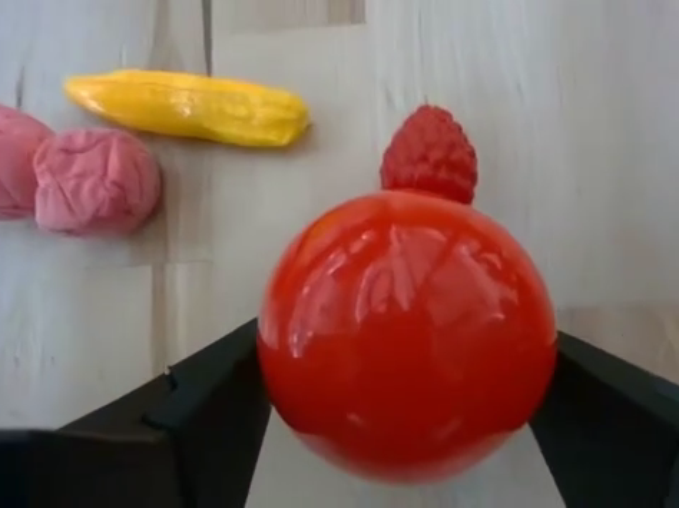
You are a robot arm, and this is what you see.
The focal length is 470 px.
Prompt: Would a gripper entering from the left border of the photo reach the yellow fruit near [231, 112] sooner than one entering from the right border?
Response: yes

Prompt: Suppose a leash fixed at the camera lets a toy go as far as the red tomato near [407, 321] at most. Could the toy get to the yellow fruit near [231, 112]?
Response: no

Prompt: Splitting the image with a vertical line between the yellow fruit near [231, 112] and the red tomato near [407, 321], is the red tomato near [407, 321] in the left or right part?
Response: right

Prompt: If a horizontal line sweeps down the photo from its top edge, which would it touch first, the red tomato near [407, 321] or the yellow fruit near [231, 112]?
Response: the yellow fruit

